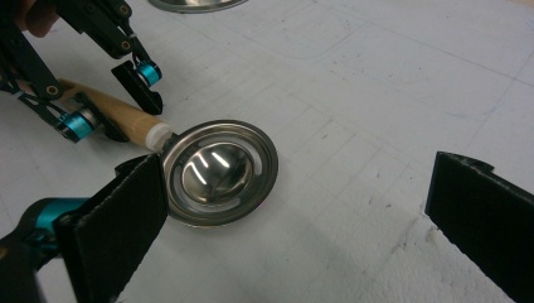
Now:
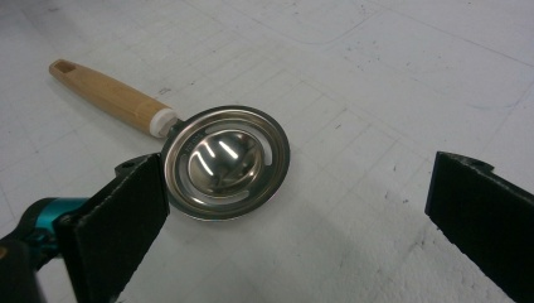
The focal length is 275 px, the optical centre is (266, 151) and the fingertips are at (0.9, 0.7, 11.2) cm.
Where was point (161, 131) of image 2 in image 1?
[157, 144]
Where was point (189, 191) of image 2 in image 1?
[183, 200]
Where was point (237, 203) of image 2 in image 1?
[229, 211]
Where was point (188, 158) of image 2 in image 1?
[182, 169]
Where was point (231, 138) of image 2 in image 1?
[223, 149]
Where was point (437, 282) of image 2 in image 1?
[418, 281]
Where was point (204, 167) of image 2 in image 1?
[198, 177]
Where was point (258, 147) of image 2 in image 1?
[249, 157]
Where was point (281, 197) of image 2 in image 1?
[271, 205]
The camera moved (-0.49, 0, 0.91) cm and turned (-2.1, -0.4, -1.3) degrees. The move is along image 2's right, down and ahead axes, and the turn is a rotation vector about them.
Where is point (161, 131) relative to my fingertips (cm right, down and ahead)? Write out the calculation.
Same point in image 1: (157, 144)
Lens distortion: small
Without the rotation = (157, 144) rotated by (2.1, 0.4, 1.3) degrees = (159, 131)
Shift in x = 159 - 161 = -2 px, too small to triangulate
Estimated depth ~ 16.2 cm
Right of the camera = (x - centre x) * depth / focal length = (161 - 266) * 16.2 / 275 = -6.2 cm
Down from the camera = (y - centre y) * depth / focal length = (131 - 151) * 16.2 / 275 = -1.2 cm
From the fingertips = (right, down, depth) - fingertips = (-6.2, -1.2, 16.2) - (0.9, 0.7, 11.2) = (-7.1, -1.9, 5.0) cm
Would closing now pinch that exact spot? no
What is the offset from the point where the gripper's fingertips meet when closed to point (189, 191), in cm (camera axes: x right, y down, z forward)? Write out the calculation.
Same point in image 1: (183, 200)
Lens distortion: small
Without the rotation = (183, 200) rotated by (2.1, 0.4, 1.3) degrees = (185, 188)
Shift in x = 185 - 189 = -4 px, too small to triangulate
Estimated depth ~ 14.2 cm
Right of the camera = (x - centre x) * depth / focal length = (189 - 266) * 14.2 / 275 = -4.0 cm
Down from the camera = (y - centre y) * depth / focal length = (191 - 151) * 14.2 / 275 = 2.1 cm
From the fingertips = (right, down, depth) - fingertips = (-4.0, 2.1, 14.2) - (0.9, 0.7, 11.2) = (-4.9, 1.4, 3.0) cm
Would closing now pinch that exact spot? no
